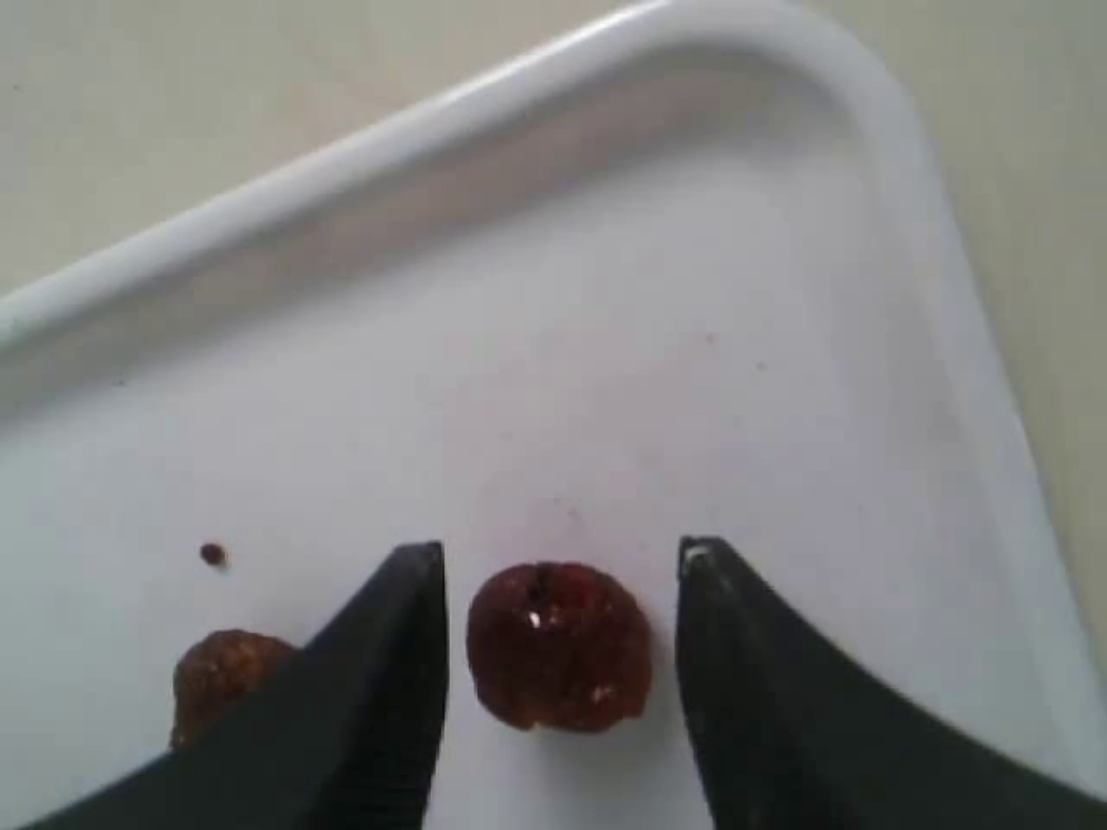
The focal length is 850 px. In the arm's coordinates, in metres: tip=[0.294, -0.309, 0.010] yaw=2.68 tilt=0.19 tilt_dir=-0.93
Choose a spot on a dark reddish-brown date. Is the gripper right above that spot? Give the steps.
Dark reddish-brown date: at (559, 644)
Where the gripper would land: (574, 564)
Error right in the image ~ -0.001 m
Error up in the image ~ -0.009 m
Image right, in the arm's axes = (cos(yaw), sin(yaw)) = (cos(2.68), sin(2.68)) = (-0.895, 0.445)
Image up, in the arm's axes = (-sin(yaw), cos(yaw)) = (-0.445, -0.895)
Move = error right * image right + error up * image up = -0.001 * (-0.895, 0.445) + (-0.009) * (-0.445, -0.895) = (0.005, 0.008) m
Target = tip + move = (0.294, -0.309) + (0.005, 0.008) = (0.299, -0.301) m
Distance to move = sqrt(0.005**2 + 0.008**2) = 0.009 m
Lined up (within 0.02 m)? 0.009 < 0.02, so yes
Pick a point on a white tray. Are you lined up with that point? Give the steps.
White tray: at (692, 312)
Where the gripper would land: (574, 564)
Error right in the image ~ 0.016 m
Error up in the image ~ 0.037 m
Image right, in the arm's axes = (cos(yaw), sin(yaw)) = (cos(2.68), sin(2.68)) = (-0.895, 0.445)
Image up, in the arm's axes = (-sin(yaw), cos(yaw)) = (-0.445, -0.895)
Move = error right * image right + error up * image up = 0.016 * (-0.895, 0.445) + 0.037 * (-0.445, -0.895) = (-0.031, -0.026) m
Target = tip + move = (0.294, -0.309) + (-0.031, -0.026) = (0.263, -0.335) m
Distance to move = sqrt((-0.031)**2 + (-0.026)**2) = 0.040 m
Lined up (within 0.02 m)? 0.040 >= 0.02, so no
